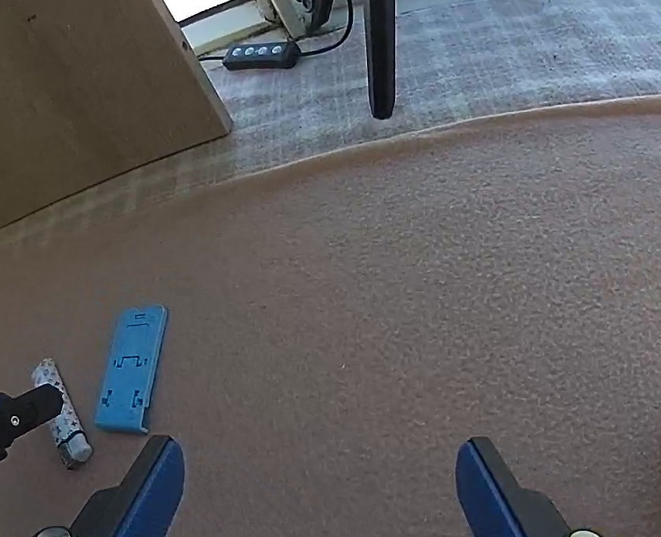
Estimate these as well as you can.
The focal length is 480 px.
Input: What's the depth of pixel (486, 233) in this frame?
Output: 23cm.
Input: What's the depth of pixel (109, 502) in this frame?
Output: 8cm.
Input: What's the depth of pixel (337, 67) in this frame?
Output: 34cm.
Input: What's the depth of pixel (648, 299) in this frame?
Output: 19cm.
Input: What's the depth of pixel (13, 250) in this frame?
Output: 38cm.
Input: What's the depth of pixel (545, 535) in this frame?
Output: 7cm.
